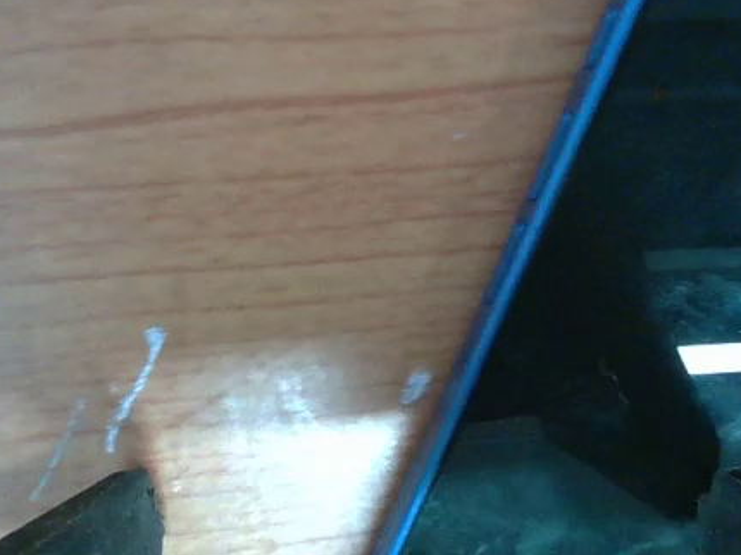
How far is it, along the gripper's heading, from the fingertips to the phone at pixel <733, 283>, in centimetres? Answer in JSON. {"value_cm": 1.3}
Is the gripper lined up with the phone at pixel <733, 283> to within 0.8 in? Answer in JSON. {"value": false}
